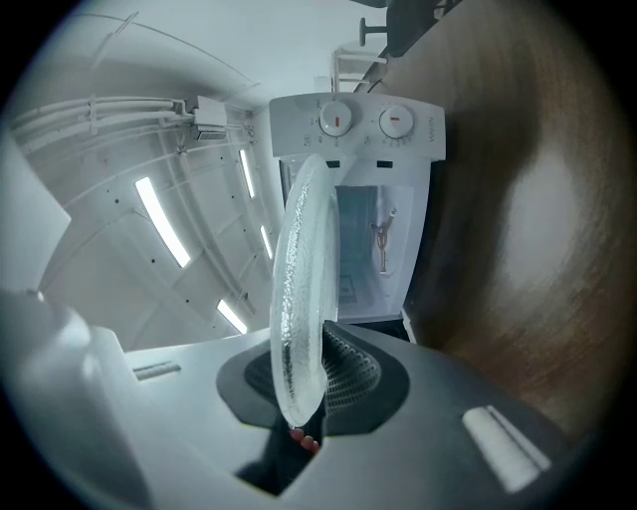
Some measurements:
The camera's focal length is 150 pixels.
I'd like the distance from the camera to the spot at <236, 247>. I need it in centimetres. 421.8 centimetres
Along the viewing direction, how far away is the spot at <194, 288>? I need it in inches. 105.6 inches
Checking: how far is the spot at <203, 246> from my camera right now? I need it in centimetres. 288.3 centimetres
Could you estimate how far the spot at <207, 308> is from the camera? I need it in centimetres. 299.6 centimetres
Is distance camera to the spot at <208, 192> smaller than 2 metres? no
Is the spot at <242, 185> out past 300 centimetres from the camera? yes
